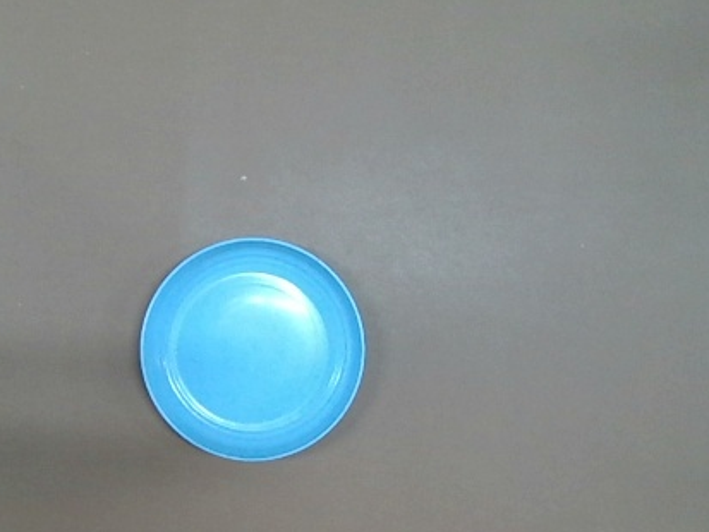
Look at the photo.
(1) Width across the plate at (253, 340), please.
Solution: 0.198 m
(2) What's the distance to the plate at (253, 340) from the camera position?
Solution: 0.601 m
